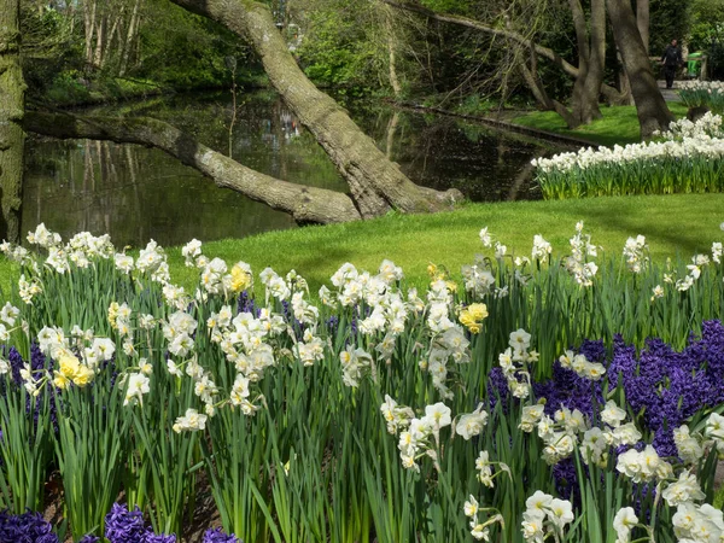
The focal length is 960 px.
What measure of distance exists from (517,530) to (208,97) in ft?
139

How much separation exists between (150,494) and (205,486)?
0.35m

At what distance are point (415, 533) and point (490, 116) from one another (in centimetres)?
2882

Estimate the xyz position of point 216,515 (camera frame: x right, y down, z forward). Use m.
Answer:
(-0.48, 0.81, 3.18)

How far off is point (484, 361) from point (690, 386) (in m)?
0.93

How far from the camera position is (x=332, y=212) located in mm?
11047

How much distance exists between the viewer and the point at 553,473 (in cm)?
260

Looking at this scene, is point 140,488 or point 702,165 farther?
point 702,165

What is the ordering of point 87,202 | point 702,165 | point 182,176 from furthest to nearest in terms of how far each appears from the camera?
1. point 182,176
2. point 87,202
3. point 702,165

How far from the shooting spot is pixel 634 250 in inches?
178

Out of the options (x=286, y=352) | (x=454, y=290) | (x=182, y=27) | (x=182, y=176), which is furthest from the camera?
(x=182, y=27)

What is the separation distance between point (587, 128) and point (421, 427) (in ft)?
73.7

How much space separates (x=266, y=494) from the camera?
9.41 feet

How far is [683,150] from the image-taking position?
1095cm

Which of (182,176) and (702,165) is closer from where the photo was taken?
(702,165)

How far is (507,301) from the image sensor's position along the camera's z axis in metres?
4.05

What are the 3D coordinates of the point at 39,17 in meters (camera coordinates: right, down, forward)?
(-7.40, -5.82, 21.94)

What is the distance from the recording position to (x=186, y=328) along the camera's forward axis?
2986 millimetres

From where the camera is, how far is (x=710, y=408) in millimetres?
3465

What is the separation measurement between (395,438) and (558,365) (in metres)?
0.89

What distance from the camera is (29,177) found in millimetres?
17000

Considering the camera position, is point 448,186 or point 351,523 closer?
point 351,523

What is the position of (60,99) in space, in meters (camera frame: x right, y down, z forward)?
(-8.67, -4.95, 27.58)
